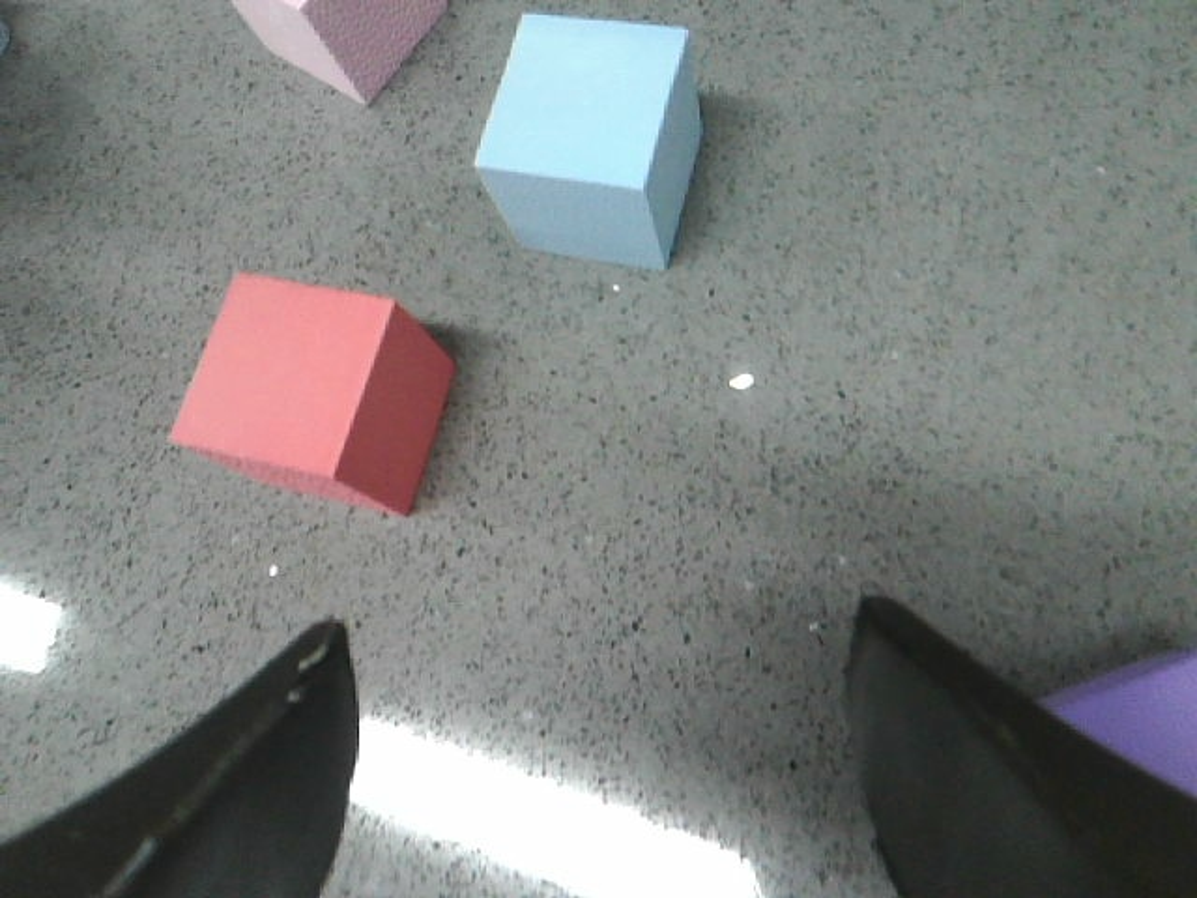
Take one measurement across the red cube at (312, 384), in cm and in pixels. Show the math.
True size ≈ 8.2 cm
Endpoints: (203, 354), (439, 421)
Size in the image = sqrt((439 - 203)^2 + (421 - 354)^2) = 245 px
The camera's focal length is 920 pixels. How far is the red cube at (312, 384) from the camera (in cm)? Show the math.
Distance = focal length * true size / size in the image = 920 * 8.2 / 245 = 30.8 cm
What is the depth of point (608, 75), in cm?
30.3
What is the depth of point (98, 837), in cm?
7.0
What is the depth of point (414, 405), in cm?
32.3
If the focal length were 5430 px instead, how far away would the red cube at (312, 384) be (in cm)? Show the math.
Distance = focal length * true size / size in the image = 5430 * 8.2 / 245 = 181.7 cm
